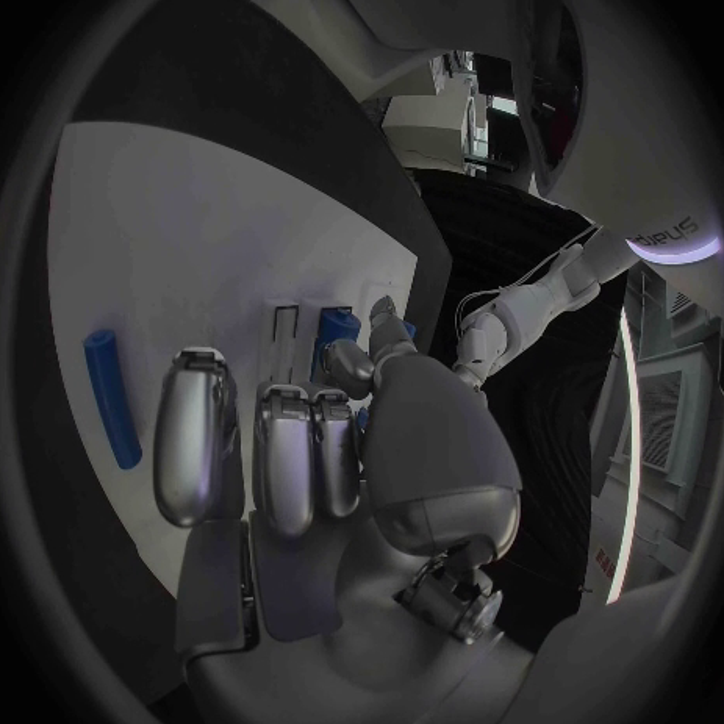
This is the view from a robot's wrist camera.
By my estimate, the spot at pixel (469, 146) is 119.7 cm from the camera.
As the crow flies, the spot at pixel (204, 186) to the spot at pixel (469, 146) is 195.3 cm.
In this image, the depth of the spot at pixel (399, 199) is roughly 23.0 cm.
How much farther the spot at pixel (476, 161) is than the spot at pixel (204, 186) from the camera: 99.7 cm.
